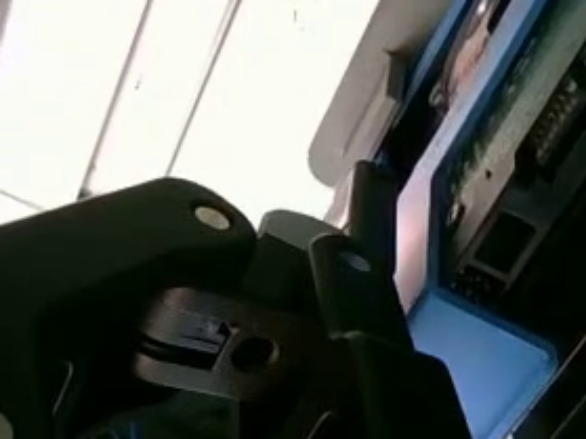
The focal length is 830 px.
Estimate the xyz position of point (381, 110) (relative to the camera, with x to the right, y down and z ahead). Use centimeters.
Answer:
(2.6, -3.1, 24.2)

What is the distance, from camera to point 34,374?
0.077 metres

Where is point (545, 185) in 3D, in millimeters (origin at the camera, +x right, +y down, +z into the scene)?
(32, -4, 103)

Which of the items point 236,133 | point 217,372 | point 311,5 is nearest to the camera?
point 217,372

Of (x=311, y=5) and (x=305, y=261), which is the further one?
(x=311, y=5)

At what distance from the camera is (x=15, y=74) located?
0.904 ft

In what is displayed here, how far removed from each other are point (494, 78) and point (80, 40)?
169 mm

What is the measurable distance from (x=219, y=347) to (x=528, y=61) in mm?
61

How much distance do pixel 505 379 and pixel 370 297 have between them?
2.3cm

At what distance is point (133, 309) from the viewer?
3.84 inches

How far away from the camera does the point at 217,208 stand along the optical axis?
0.369ft

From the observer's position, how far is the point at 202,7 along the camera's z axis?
258 millimetres

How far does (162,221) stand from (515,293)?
1.85 inches

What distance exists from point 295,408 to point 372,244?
0.034 meters

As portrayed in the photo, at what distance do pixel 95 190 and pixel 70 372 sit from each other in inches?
8.03

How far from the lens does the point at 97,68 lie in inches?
10.67

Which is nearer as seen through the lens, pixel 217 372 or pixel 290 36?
pixel 217 372

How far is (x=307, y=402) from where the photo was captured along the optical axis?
9.8cm

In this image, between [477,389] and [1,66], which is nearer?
[477,389]

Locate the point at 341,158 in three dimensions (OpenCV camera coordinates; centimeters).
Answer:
(1.6, -1.9, 26.6)

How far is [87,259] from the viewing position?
0.310 ft

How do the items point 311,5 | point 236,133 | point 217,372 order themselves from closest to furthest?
point 217,372 < point 311,5 < point 236,133

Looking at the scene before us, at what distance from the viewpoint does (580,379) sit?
0.122 meters
